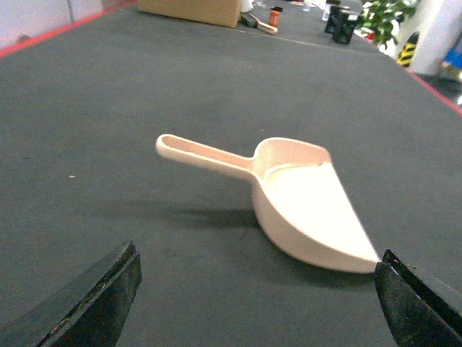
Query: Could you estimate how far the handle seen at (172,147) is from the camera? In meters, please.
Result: 0.327 m.
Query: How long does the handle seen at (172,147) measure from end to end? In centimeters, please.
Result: 11.6 cm.
